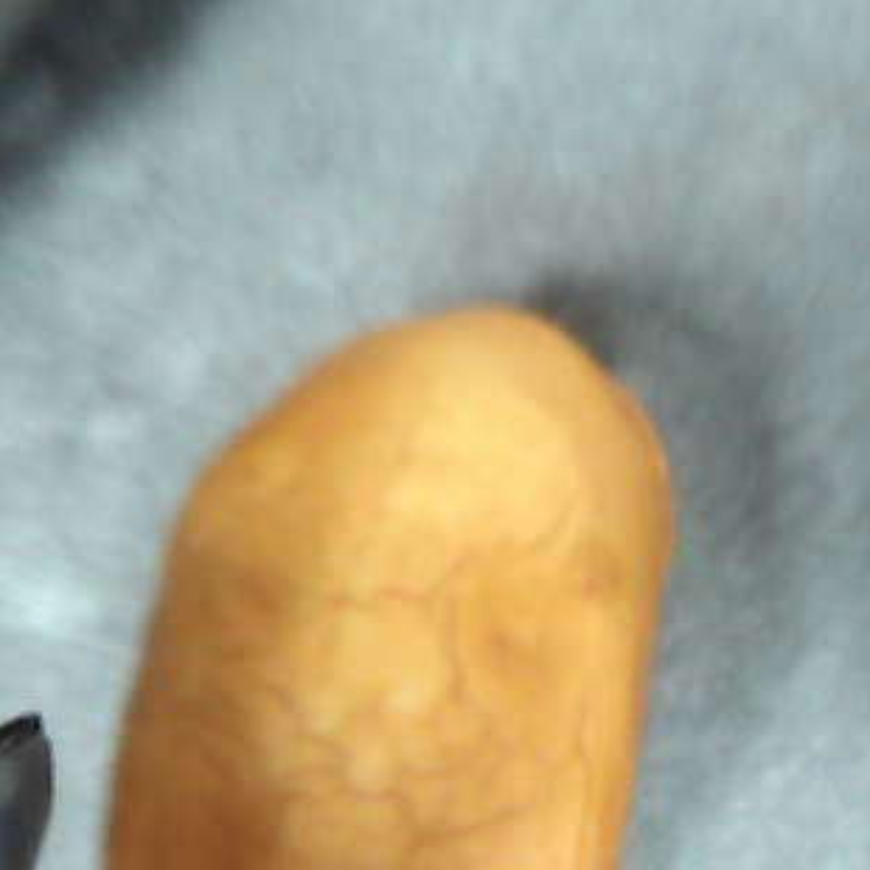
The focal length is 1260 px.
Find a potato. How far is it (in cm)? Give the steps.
Pixel: (391, 736)
Opposite edges: (129, 702), (633, 786)
Size in pixels = √((633 − 129)² + (786 − 702)²) = 511 px
True size ≈ 5.0 cm
Distance from the camera = focal length × true size / size in pixels = 1260 × 5.0 / 511 = 12.3 cm
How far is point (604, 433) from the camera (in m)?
0.128
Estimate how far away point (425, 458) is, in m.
0.120
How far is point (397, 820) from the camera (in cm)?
11.4
